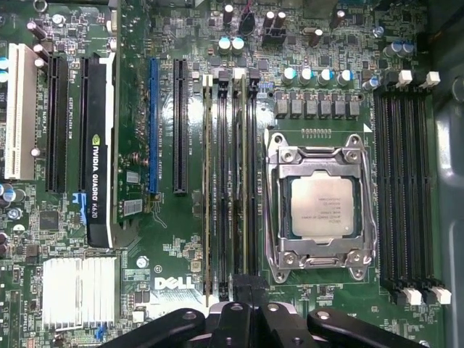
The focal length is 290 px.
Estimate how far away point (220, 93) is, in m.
0.19
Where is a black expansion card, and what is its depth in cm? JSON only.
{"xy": [100, 152], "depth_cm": 12.5}
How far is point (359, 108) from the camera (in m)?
0.20
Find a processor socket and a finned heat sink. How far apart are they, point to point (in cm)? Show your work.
Processor socket: pixel (322, 206), depth ≈ 19.4 cm
Finned heat sink: pixel (78, 291), depth ≈ 17.8 cm
Offset in the image plane ≈ 16.5 cm
Depth offset = 19.4 − 17.8 = 1.6 cm
Distance = √(offset in the image plane² + depth offset²) = √(16.5² + 1.6²) = 16.6 cm
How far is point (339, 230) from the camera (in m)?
0.19
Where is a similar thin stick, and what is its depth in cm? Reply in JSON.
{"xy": [209, 182], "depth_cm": 19.5}
